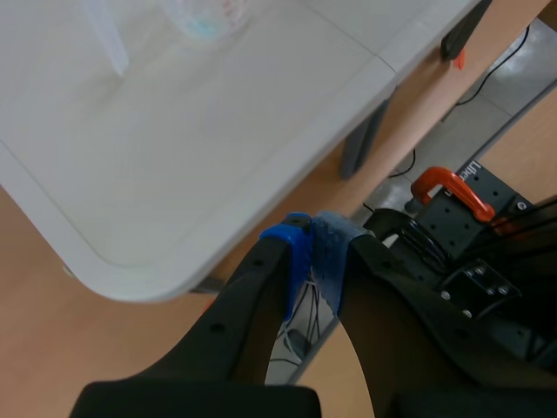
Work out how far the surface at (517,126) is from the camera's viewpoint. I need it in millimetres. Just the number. 473
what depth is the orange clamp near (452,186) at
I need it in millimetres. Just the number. 434
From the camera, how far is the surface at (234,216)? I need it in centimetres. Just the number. 24.3
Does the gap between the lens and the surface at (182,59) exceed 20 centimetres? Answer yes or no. yes
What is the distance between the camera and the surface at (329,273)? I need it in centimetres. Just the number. 11.6
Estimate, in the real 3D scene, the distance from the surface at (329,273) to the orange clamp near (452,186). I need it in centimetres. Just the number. 38.1
